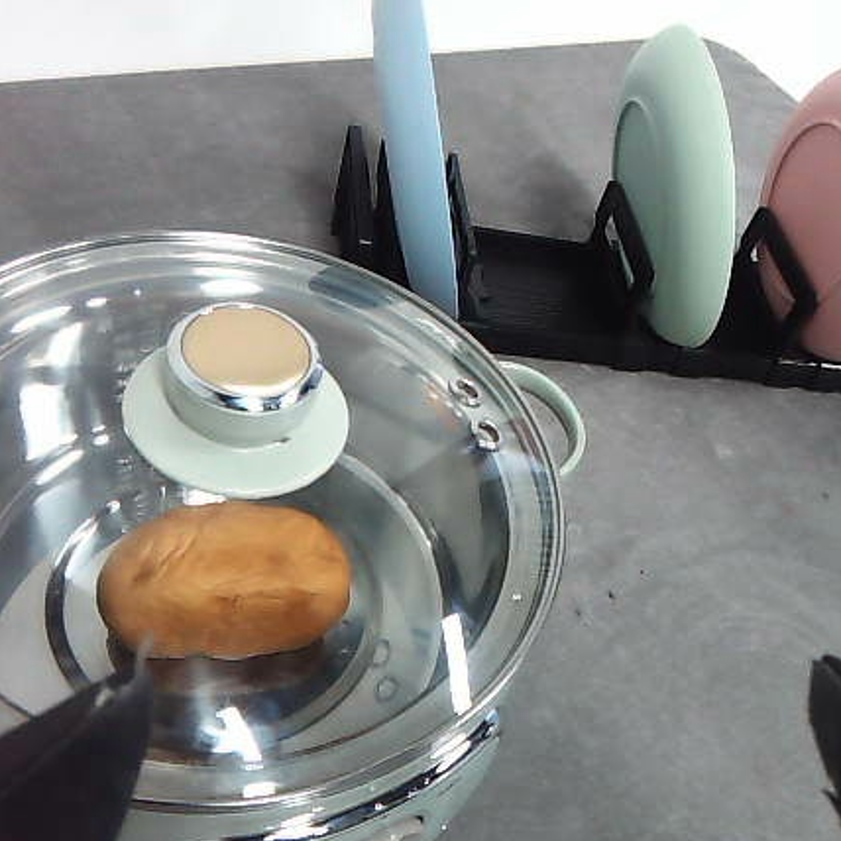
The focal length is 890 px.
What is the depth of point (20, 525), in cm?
36.6
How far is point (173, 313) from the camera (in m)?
0.37
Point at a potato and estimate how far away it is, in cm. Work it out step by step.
Location: (234, 578)
Edges: (99, 580), (348, 580)
Size in pixels = 348 - 99 = 249 px
Real size ≈ 9.2 cm
Distance from the camera = focal length × real size / size in pixels = 890 × 9.2 / 249 = 32.9 cm
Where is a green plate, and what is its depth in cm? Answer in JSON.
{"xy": [674, 148], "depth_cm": 50.5}
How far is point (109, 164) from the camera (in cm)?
61.1
